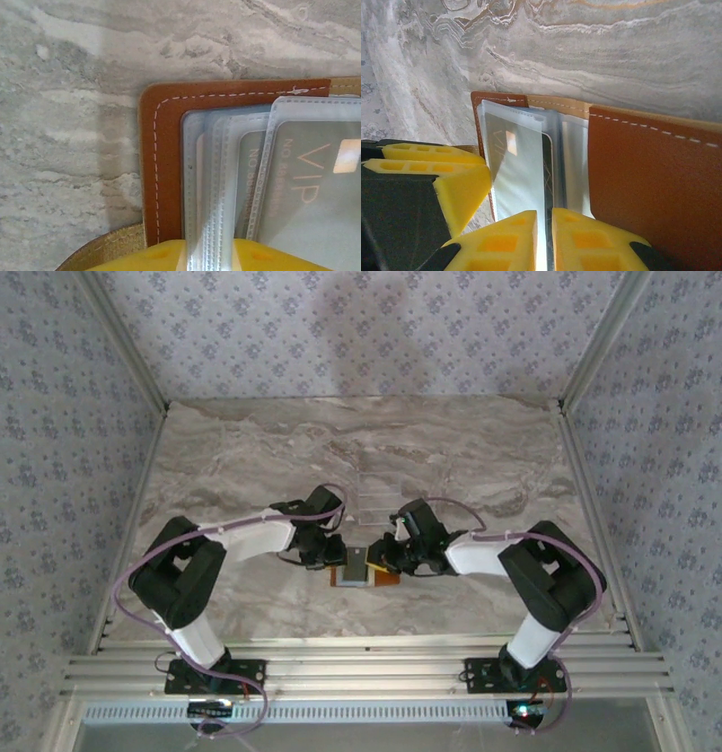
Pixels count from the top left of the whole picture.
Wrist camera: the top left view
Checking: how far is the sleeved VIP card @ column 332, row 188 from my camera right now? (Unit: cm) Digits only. 9.2
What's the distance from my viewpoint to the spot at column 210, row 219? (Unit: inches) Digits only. 3.5
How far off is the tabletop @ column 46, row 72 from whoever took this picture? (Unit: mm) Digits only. 71
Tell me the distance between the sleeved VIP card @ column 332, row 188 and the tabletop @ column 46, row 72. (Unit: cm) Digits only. 8.6
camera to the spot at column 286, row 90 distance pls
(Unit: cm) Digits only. 8.5
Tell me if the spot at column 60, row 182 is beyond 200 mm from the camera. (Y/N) N.
